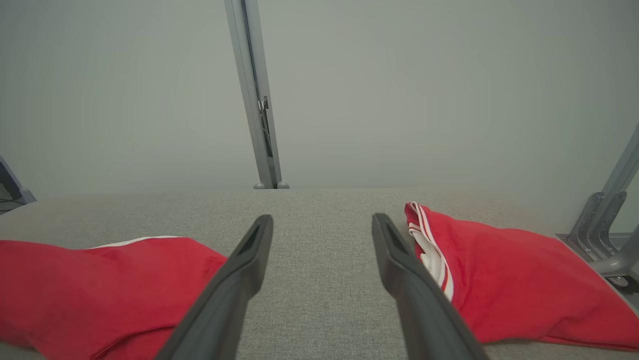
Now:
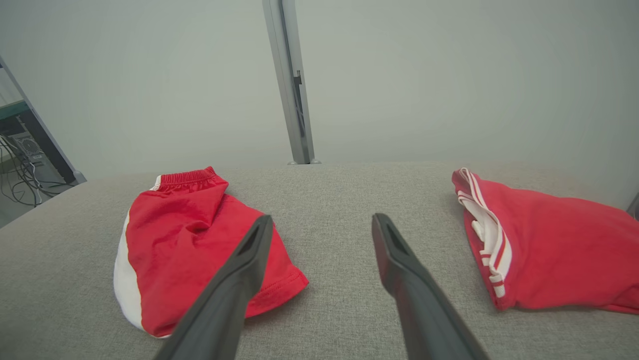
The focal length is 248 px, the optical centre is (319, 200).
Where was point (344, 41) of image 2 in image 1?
[310, 70]
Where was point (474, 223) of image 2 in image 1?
[422, 255]
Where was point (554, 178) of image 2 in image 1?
[500, 207]
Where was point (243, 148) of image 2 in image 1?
[208, 168]
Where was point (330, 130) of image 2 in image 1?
[297, 153]
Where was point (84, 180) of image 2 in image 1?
[32, 198]
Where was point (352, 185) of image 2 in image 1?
[311, 213]
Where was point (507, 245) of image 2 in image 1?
[449, 279]
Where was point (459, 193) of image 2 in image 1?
[410, 225]
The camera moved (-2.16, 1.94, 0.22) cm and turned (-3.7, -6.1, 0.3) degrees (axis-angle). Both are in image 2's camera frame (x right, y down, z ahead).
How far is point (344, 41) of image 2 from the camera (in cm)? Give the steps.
Same point in image 1: (310, 70)
Lens distortion: small
Without the rotation = (310, 70) rotated by (3.7, 6.1, -0.3) degrees = (336, 49)
Disparity in x = 336 - 344 = -8 px, too small to triangulate
Depth by eye ~ 60.1 cm
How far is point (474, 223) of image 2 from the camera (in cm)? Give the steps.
Same point in image 1: (422, 255)
Lens distortion: small
Without the rotation = (422, 255) rotated by (3.7, 6.1, -0.3) degrees = (453, 240)
Disparity in x = 453 - 474 = -21 px
Pixels from centre = 453 - 319 = 134 px
Depth = (focal length * move right - pixels from centre * move ahead) / disparity = (248 * (-2.16) - 134 * 0.22) / (-21) = (-535.68 - 29.48) / (-21) = -565.16 / (-21) = 26.9 cm
